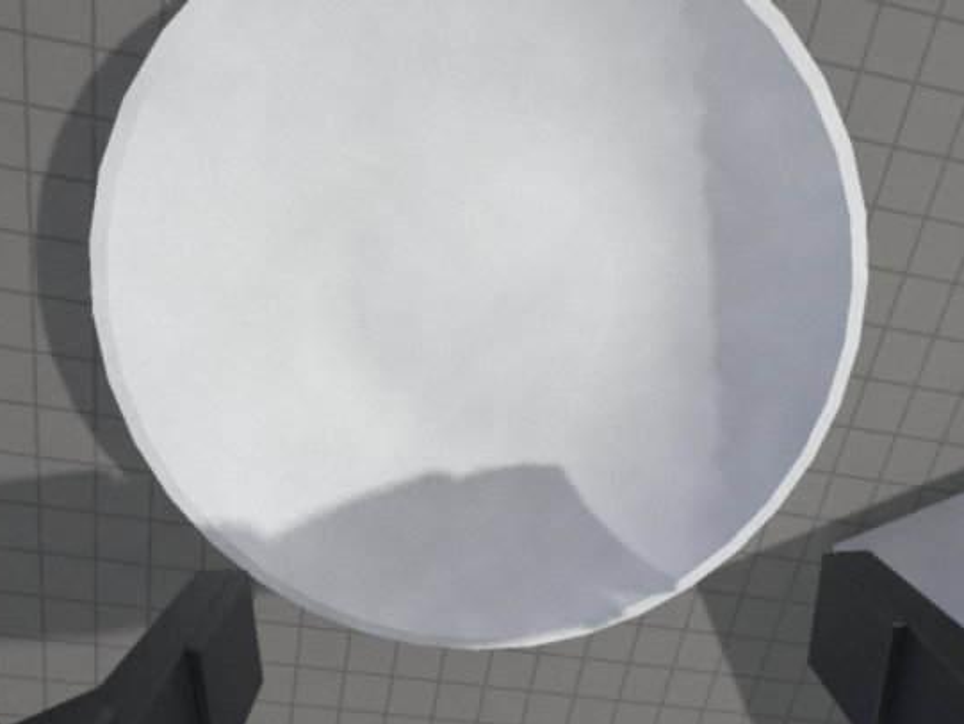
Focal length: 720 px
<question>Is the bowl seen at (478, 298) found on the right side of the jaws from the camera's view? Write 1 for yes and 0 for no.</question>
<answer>0</answer>
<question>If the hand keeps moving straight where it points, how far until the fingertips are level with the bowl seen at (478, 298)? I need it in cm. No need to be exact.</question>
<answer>Still 7 centimeters.</answer>
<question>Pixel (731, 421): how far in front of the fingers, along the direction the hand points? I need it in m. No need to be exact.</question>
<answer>0.05 meters from the fingertips.</answer>
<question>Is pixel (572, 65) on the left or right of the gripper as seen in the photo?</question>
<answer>I'd say right.</answer>
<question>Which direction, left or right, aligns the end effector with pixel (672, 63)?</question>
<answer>Right.</answer>
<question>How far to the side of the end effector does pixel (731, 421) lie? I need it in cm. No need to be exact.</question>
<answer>Maybe 5 centimeters right.</answer>
